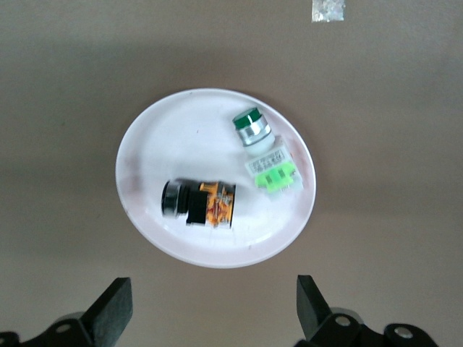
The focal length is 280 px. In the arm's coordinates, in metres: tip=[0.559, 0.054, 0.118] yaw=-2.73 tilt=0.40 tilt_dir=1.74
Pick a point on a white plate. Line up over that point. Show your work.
White plate: pixel (184, 137)
Going straight down, the gripper lands at: (234, 185)
Error right in the image ≈ -0.047 m
Error up in the image ≈ 0.045 m
Image right, in the arm's axes = (cos(yaw), sin(yaw)) = (cos(-2.73), sin(-2.73)) = (-0.916, -0.400)
Image up, in the arm's axes = (-sin(yaw), cos(yaw)) = (0.400, -0.916)
Move = error right × image right + error up × image up = -0.047 × (-0.916, -0.400) + 0.045 × (0.400, -0.916) = (0.061, -0.022) m
Goal = tip + move = (0.559, 0.054) + (0.061, -0.022) = (0.620, 0.032) m
Distance to move = √(0.061² + (-0.022)²) = 0.065 m
Lined up already (within 0.02 m)? 0.065 ≥ 0.02, so no
